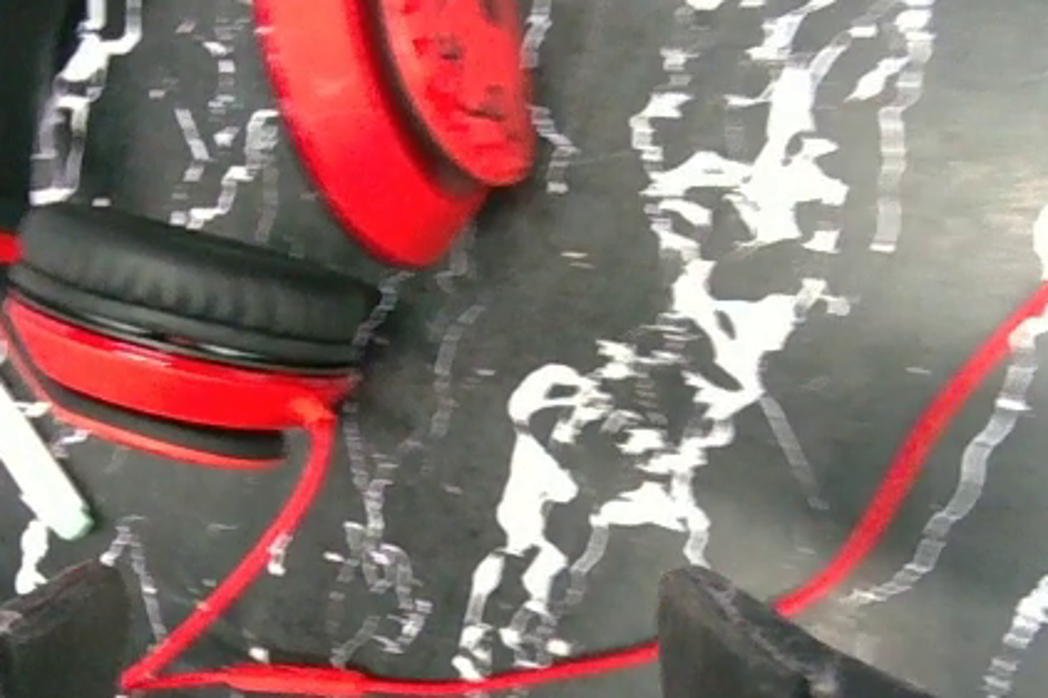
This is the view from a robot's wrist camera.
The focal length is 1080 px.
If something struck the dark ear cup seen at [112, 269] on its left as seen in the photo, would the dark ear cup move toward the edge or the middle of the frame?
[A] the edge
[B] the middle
[B]
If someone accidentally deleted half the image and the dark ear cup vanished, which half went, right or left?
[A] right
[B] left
[B]
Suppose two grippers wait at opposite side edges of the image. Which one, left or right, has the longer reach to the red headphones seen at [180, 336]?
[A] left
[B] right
[B]
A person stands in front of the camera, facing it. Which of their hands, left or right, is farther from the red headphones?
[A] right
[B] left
[B]
